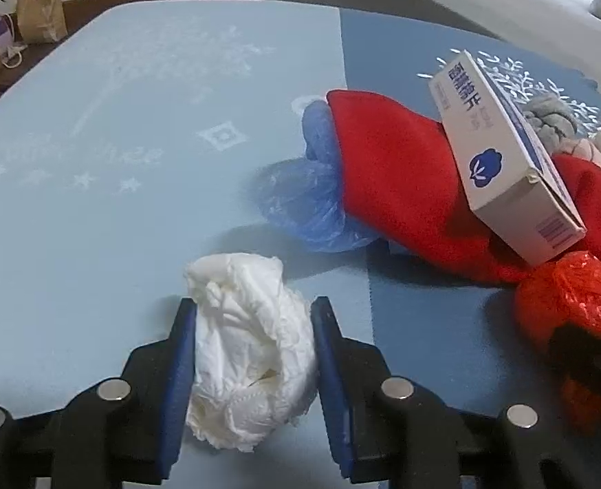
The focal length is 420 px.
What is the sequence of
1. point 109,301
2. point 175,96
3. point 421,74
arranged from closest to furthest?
point 109,301
point 175,96
point 421,74

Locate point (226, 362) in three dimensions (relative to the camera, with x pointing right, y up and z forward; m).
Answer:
(-0.018, -0.031, 0.105)

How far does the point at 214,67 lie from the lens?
302 millimetres

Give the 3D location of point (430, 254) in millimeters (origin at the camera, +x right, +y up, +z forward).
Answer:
(53, -5, 167)

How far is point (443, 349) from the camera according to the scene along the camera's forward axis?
0.523ft

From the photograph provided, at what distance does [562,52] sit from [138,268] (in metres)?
0.83

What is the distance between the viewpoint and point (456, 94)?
190mm

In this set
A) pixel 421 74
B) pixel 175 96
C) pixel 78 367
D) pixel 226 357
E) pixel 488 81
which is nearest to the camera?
pixel 226 357

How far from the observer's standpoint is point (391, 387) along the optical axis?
8.0 centimetres

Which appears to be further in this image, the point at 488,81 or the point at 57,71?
the point at 57,71

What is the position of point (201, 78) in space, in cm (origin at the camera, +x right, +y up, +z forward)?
(-7.1, 12.2, 28.7)

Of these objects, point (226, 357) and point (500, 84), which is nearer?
point (226, 357)

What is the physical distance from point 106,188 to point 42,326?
0.276ft

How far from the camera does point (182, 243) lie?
0.596ft

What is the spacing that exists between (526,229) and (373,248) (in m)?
0.07

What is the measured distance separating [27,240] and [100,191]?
47mm

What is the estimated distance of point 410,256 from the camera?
19.1cm

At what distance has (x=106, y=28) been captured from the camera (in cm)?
35.4

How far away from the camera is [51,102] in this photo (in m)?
0.25

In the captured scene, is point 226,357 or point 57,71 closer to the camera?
point 226,357

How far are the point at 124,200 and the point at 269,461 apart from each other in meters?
0.14

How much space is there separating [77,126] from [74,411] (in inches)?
8.75

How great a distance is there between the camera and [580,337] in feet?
0.42
